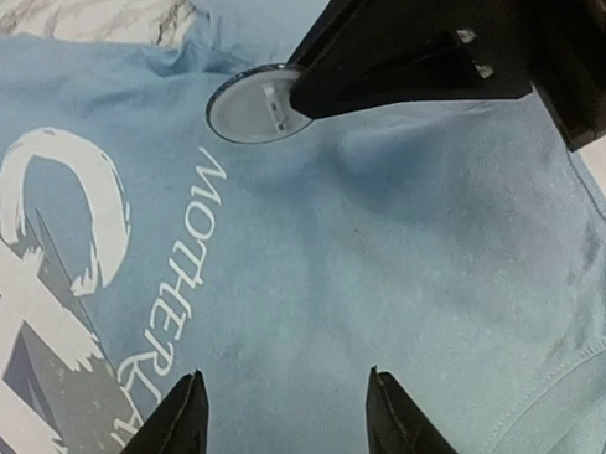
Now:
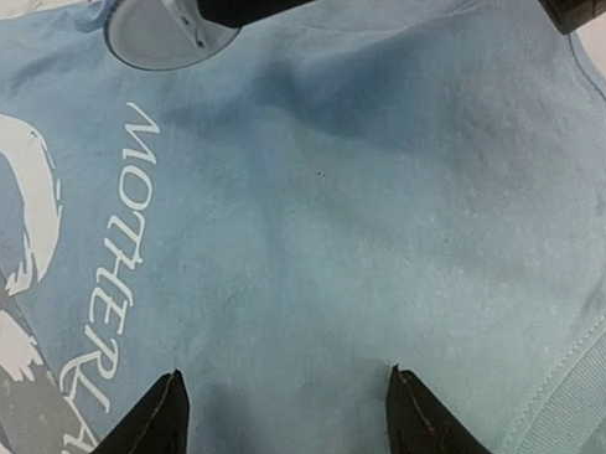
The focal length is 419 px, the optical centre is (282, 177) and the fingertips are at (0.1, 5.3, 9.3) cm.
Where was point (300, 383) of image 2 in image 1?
[325, 393]
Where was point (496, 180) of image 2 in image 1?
[490, 250]
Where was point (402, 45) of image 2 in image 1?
[429, 134]
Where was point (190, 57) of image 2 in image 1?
[270, 136]
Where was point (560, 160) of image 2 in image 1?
[543, 239]
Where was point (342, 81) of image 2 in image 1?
[379, 155]
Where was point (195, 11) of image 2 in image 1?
[285, 101]
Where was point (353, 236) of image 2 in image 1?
[378, 282]
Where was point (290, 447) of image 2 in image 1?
[311, 444]
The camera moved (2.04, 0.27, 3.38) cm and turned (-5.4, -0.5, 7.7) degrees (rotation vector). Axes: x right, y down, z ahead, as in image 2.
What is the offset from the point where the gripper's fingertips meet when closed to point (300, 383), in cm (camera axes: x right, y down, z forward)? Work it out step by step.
Match in image 1: (325, 393)
Lens distortion: too large to triangulate
Estimated depth ≈ 10.6 cm
Right of the camera ≈ 0.5 cm
Down from the camera ≈ 5.7 cm
From the fingertips = (right, down, depth) - fingertips = (0.5, 5.7, 10.6) - (0.1, 5.3, 9.3) = (0.4, 0.4, 1.3) cm
Would the fingertips close on that exact spot? maybe
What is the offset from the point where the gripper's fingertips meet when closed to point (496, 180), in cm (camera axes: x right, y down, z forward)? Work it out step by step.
Match in image 1: (490, 250)
Lens distortion: too large to triangulate
Estimated depth ≈ 12.3 cm
Right of the camera ≈ 6.9 cm
Down from the camera ≈ 0.1 cm
From the fingertips = (right, down, depth) - fingertips = (6.9, 0.1, 12.3) - (0.1, 5.3, 9.3) = (6.8, -5.2, 3.0) cm
Would the fingertips close on that exact spot? no
